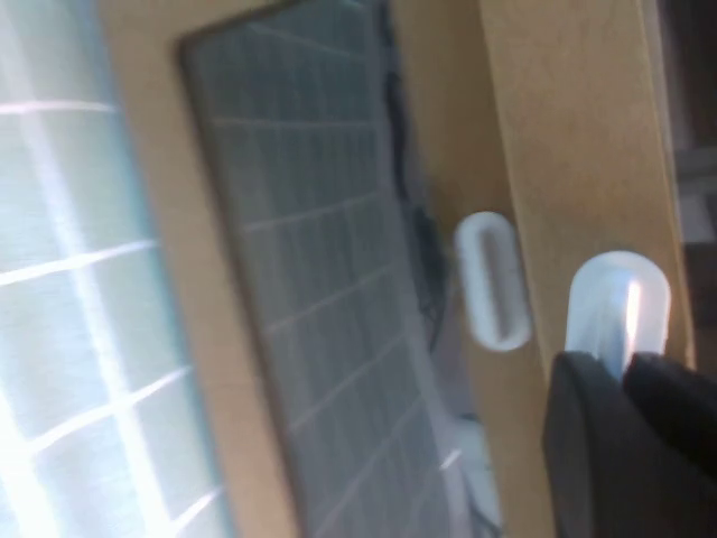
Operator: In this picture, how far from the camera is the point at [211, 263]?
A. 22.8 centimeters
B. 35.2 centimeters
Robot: A
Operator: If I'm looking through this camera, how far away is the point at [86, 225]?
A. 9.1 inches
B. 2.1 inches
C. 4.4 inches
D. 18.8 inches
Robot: A
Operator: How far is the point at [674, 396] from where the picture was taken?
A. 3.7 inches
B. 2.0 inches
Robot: A
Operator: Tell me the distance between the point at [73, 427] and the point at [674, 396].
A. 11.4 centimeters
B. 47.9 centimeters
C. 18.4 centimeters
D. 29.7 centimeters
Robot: C
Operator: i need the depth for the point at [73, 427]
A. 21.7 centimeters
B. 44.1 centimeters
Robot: A
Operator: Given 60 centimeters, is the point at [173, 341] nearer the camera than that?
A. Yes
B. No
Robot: A
